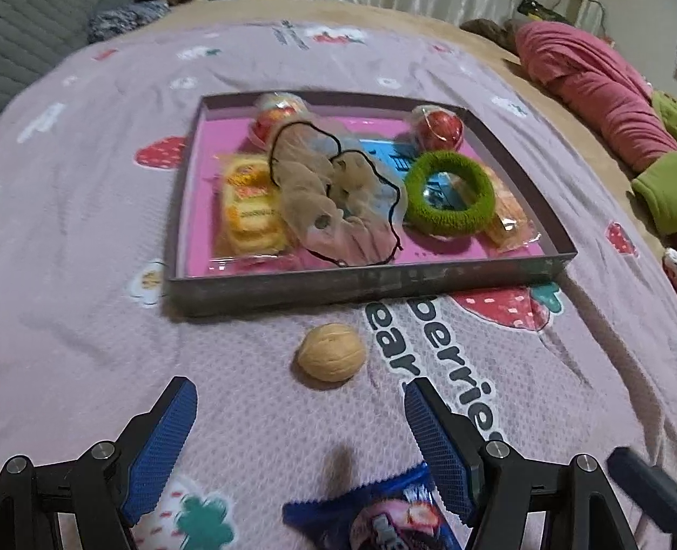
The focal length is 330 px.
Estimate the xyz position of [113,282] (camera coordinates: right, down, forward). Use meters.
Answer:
(-0.144, 0.003, 0.180)

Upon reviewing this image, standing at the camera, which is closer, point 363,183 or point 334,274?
point 334,274

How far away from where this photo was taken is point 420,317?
0.687ft

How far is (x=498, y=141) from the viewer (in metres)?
0.317

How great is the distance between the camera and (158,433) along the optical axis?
0.251 ft

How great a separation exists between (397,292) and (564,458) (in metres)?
0.158

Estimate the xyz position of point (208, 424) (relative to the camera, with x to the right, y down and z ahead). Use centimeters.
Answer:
(-6.3, 7.4, 14.4)

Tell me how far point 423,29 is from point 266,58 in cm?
79.3

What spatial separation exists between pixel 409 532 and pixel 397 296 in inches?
5.62

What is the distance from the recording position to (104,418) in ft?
0.424

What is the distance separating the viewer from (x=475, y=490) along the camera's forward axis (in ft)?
0.210

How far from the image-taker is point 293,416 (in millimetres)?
156

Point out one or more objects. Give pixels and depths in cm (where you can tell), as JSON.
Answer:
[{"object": "walnut", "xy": [332, 353], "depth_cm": 16.4}, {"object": "pink strawberry-print quilt", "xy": [38, 246], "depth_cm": 18.0}, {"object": "shallow grey box", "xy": [363, 287], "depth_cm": 20.0}, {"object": "green hair ring", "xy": [449, 194]}, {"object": "beige mesh scrunchie", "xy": [336, 198]}]

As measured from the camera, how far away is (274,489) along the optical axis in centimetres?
13.0

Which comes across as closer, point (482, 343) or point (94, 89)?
point (482, 343)

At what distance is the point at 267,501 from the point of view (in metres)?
0.125

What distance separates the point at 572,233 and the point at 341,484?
12.84 inches

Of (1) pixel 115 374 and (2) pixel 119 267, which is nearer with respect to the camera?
(1) pixel 115 374
